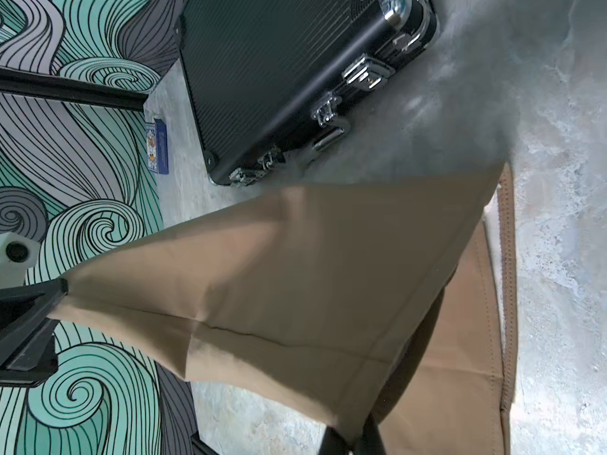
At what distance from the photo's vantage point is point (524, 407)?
20.4cm

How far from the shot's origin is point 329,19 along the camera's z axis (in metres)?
0.239

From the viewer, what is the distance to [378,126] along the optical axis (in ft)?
0.926

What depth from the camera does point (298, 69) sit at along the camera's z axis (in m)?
0.268

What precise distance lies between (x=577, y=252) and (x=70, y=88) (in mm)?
841

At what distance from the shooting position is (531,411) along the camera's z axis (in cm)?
20.1

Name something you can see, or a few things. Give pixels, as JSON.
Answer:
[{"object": "cloth", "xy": [326, 280]}]

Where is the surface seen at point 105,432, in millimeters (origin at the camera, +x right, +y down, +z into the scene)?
(-398, 393, 676)

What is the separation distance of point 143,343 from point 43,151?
643 millimetres

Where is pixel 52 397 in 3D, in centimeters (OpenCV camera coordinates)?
(-46.4, 30.0, 63.7)

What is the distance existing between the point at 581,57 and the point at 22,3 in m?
0.686

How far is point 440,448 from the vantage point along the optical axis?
248 mm

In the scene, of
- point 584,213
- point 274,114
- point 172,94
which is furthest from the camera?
point 172,94

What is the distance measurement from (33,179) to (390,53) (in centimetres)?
71.9

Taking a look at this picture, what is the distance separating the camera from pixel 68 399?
2.130ft

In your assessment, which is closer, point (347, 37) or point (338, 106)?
point (347, 37)

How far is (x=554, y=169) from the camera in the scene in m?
0.185

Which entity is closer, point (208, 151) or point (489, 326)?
point (489, 326)
